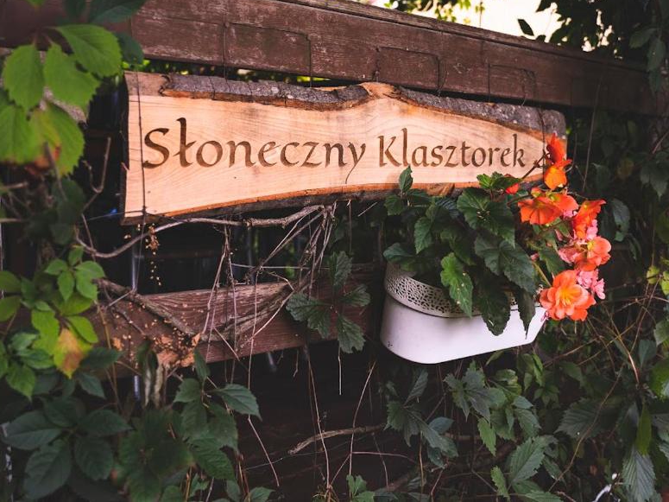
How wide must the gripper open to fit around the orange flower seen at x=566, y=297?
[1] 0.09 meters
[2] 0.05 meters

[1] 0.09 meters

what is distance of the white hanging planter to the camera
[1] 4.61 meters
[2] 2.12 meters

[2] 2.12 meters

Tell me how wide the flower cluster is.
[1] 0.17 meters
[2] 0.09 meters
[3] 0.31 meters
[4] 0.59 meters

[1] 0.17 meters

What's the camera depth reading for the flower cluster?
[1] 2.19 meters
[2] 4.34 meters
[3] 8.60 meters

[1] 2.19 meters

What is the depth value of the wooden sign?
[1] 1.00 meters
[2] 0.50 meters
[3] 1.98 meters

[3] 1.98 meters

